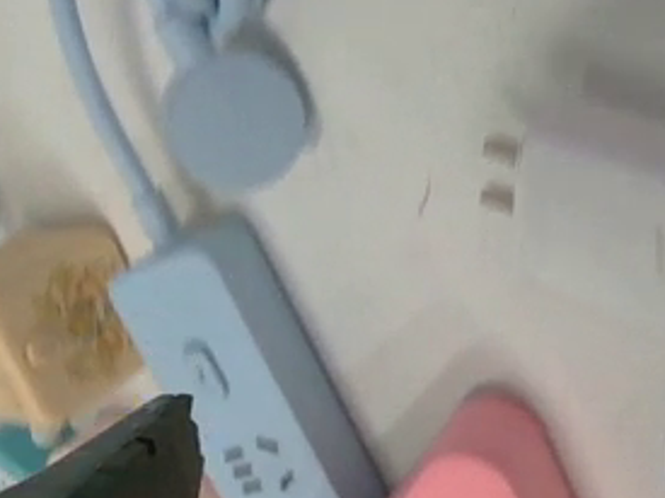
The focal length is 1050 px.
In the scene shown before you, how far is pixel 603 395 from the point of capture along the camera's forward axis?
0.262 meters

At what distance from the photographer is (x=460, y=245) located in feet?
0.893

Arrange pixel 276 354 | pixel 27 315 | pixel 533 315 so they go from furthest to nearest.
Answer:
pixel 27 315, pixel 276 354, pixel 533 315

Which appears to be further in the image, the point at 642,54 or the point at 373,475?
the point at 373,475

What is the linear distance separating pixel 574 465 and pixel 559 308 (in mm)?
52

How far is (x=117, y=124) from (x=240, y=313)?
6.7 centimetres

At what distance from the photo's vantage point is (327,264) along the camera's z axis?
12.37 inches

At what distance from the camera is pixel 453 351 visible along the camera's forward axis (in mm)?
294

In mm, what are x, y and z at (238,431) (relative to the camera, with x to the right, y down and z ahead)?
(-29, 57, 331)

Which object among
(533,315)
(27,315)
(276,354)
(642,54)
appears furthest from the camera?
(27,315)

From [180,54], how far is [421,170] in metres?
0.069

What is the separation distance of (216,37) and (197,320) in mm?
90

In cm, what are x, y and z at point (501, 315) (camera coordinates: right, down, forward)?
(4.5, 1.8, 27.4)

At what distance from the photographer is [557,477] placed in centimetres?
27.9

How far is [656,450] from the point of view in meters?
0.259

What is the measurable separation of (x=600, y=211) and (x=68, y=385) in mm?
231

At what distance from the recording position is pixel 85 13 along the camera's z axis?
13.27 inches

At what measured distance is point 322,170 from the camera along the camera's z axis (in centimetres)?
29.6

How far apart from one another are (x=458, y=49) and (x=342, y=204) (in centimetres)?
6.9

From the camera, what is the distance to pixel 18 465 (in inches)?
19.21

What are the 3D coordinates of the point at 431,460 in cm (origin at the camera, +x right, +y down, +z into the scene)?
(2.6, 5.5, 27.1)

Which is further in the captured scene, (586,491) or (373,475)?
(373,475)
